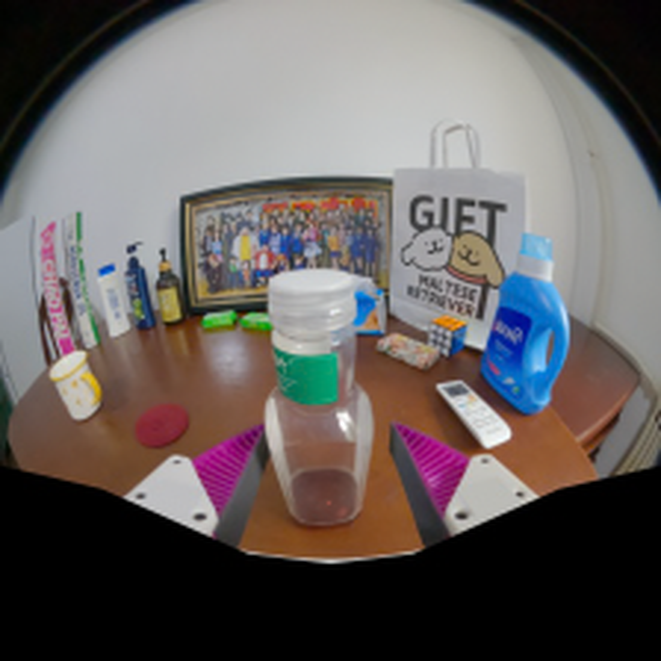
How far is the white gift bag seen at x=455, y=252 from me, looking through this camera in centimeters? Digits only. 43.0
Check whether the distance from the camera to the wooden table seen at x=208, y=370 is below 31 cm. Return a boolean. False
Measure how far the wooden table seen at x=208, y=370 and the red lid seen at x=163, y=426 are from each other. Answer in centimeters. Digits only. 14.8
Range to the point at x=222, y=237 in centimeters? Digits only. 61.4
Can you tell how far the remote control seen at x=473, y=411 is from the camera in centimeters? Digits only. 27.5
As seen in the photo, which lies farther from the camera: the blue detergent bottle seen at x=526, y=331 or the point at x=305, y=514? blue detergent bottle seen at x=526, y=331
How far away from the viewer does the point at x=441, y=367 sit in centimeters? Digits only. 40.9
